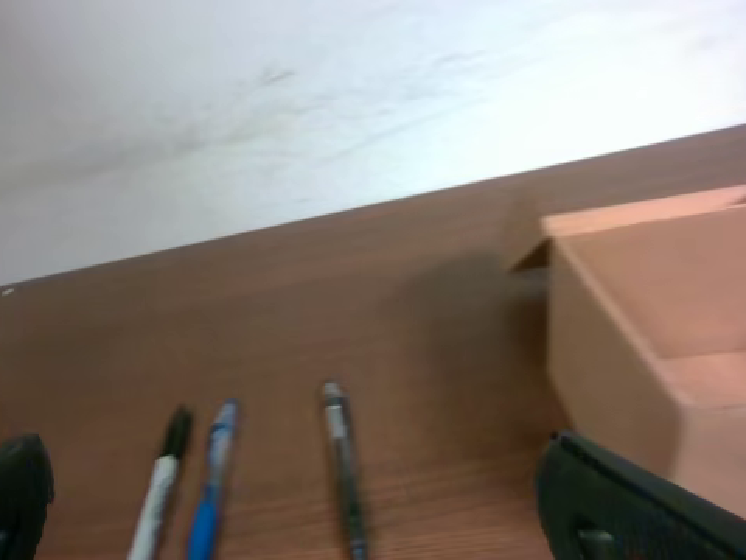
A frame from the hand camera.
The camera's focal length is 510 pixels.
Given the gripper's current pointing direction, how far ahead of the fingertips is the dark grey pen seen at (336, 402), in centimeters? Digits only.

19.4

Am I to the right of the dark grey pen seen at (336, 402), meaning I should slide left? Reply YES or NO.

NO

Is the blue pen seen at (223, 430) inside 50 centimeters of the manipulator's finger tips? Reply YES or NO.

YES

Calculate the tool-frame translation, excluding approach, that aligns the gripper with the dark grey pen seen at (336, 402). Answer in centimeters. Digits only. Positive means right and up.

2.4, -14.6

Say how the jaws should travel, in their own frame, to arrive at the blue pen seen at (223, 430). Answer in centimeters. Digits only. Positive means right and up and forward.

-5.1, -16.4, 18.7

